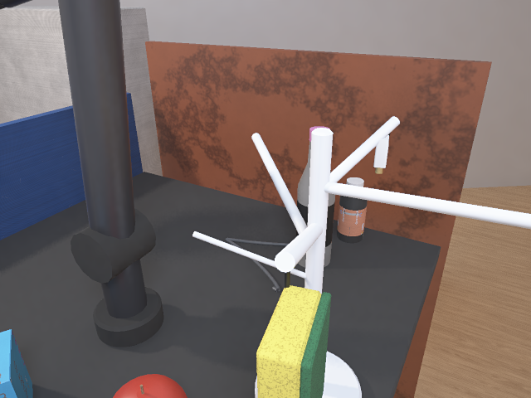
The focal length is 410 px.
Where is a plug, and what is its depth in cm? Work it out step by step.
Position in the image: (381, 155)
Edge pixels: (378, 173), (383, 138)
Apparent span = √((383 − 378)² + (173 − 138)²) = 35 px
Actual span ≈ 3.4 cm
Depth = focal length × actual span / apparent span = 410 × 3.4 / 35 = 39.8 cm
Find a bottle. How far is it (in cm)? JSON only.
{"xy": [352, 215], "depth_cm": 72.4}
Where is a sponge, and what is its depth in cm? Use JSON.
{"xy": [294, 346], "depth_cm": 22.2}
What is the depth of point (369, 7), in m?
2.49
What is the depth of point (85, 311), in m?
0.59
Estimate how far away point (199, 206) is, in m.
0.88
